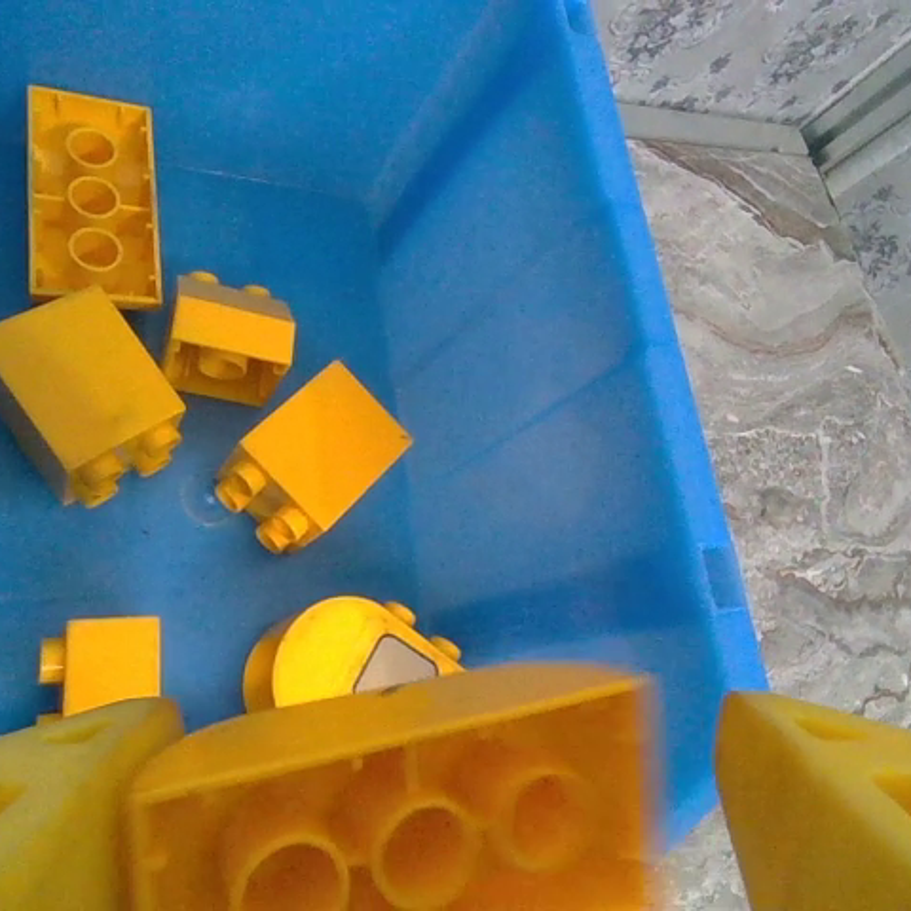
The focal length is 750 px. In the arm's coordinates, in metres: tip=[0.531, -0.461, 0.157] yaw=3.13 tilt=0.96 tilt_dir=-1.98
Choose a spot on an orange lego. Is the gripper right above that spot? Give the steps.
Orange lego: at (323, 446)
Spot straight below the gripper: (446, 736)
Offset right in the image ≈ 0.009 m (measured in the arm's xy plane; from this camera angle, the point appears left of the landing spot)
Offset up in the image ≈ 0.076 m
Image right, in the arm's axes = (cos(yaw), sin(yaw)) = (cos(3.13), sin(3.13)) = (-1.000, 0.012)
Image up, in the arm's axes = (-sin(yaw), cos(yaw)) = (-0.012, -1.000)
Move = offset right · image right + offset up · image up = 0.009 · (-1.000, 0.012) + 0.076 · (-0.012, -1.000) = (-0.010, -0.076) m
Target = tip + move = (0.531, -0.461) + (-0.010, -0.076) = (0.521, -0.537) m
Length of the move = √((-0.010)² + (-0.076)²) = 0.077 m
Lined up (within 0.02 m)? 0.077 ≥ 0.02, so no
